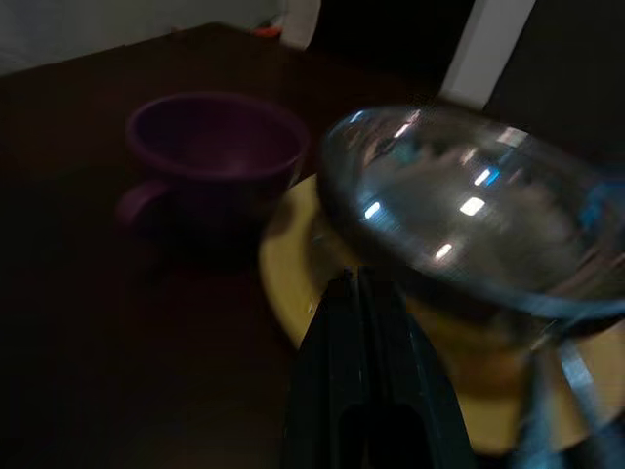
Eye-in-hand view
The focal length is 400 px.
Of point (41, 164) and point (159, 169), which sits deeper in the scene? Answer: point (41, 164)
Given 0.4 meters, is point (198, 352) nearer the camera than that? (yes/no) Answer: yes
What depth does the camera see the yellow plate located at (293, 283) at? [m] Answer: approximately 0.214 meters
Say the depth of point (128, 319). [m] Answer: approximately 0.199 meters
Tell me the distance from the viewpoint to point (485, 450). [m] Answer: approximately 0.159 meters
